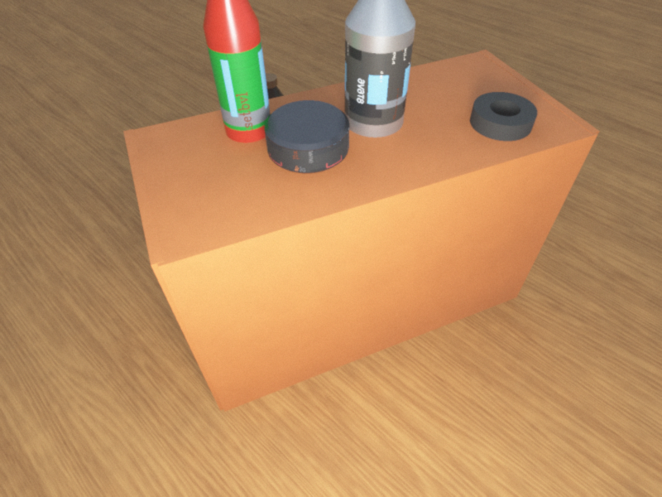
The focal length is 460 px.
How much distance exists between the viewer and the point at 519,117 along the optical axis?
0.486 metres

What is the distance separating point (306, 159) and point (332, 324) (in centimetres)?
21.3

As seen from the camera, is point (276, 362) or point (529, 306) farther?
point (529, 306)

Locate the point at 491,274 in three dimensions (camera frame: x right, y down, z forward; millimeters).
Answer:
(221, 36, 633)

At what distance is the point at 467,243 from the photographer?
0.549 meters

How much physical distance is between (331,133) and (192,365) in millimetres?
397

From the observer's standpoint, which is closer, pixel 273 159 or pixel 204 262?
pixel 204 262

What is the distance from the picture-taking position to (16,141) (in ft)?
3.319

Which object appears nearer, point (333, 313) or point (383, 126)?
point (383, 126)

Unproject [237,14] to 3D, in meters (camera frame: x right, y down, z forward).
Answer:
(-0.082, -0.204, 0.403)

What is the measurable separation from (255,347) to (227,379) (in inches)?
2.50

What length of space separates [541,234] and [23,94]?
122.1 cm

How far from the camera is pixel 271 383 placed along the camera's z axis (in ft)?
1.974

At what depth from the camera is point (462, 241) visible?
1.779ft

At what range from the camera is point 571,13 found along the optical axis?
142.2cm

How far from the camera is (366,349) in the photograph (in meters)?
0.644

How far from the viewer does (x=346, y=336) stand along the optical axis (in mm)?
594
